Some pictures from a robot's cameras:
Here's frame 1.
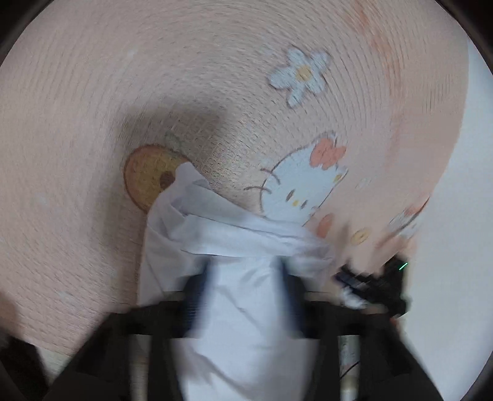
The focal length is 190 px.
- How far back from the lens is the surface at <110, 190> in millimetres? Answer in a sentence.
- From the look of it, the surface at <110, 190> is 131mm from the camera.
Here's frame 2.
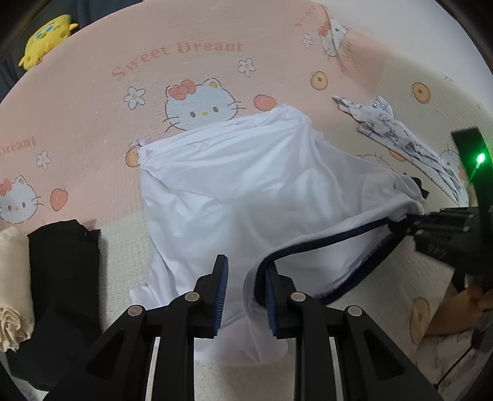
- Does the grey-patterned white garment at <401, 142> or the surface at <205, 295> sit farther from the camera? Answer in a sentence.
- Ranking the grey-patterned white garment at <401, 142> and the surface at <205, 295> by depth, the farther comes out as the grey-patterned white garment at <401, 142>.
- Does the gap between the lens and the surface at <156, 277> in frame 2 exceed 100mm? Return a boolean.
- True
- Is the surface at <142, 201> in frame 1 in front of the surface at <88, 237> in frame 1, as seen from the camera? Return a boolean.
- False
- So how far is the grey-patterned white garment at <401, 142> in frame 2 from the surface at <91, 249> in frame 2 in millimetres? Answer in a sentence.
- The vector from the grey-patterned white garment at <401, 142> in frame 2 to the surface at <91, 249> in frame 2 has a length of 647mm.
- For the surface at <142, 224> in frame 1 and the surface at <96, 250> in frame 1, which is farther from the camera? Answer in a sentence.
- From the camera's viewpoint, the farther of the surface at <142, 224> in frame 1 and the surface at <96, 250> in frame 1 is the surface at <142, 224> in frame 1.
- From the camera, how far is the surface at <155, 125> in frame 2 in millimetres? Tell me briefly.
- The depth of the surface at <155, 125> in frame 2 is 382mm.
